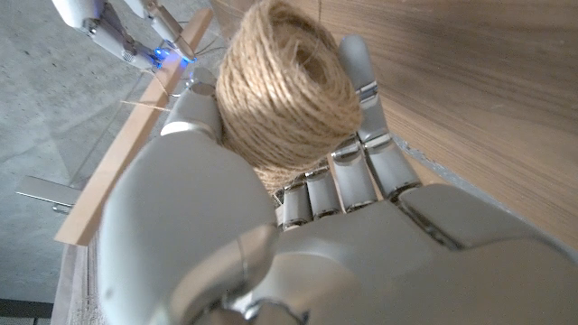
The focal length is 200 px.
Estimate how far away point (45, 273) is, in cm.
106.0
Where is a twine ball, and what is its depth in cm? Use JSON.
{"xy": [287, 99], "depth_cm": 7.6}
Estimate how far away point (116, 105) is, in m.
0.807
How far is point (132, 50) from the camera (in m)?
0.280
